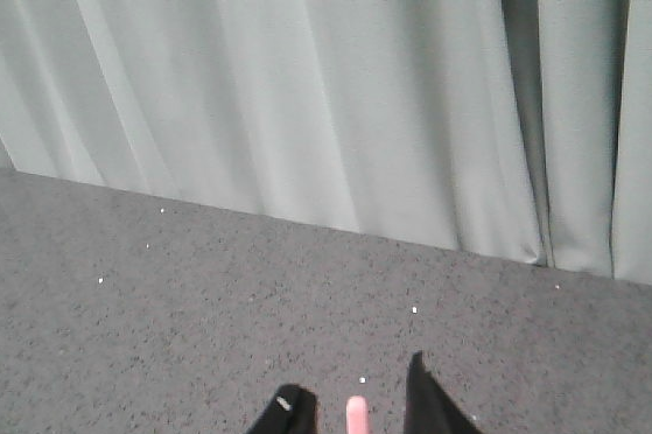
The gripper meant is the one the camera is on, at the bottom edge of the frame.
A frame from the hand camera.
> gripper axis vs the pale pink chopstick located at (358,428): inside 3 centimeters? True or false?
False
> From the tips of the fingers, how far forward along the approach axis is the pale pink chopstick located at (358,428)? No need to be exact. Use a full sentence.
Along the tool axis, the pale pink chopstick located at (358,428) sits beyond the tool tip by 7 centimeters.
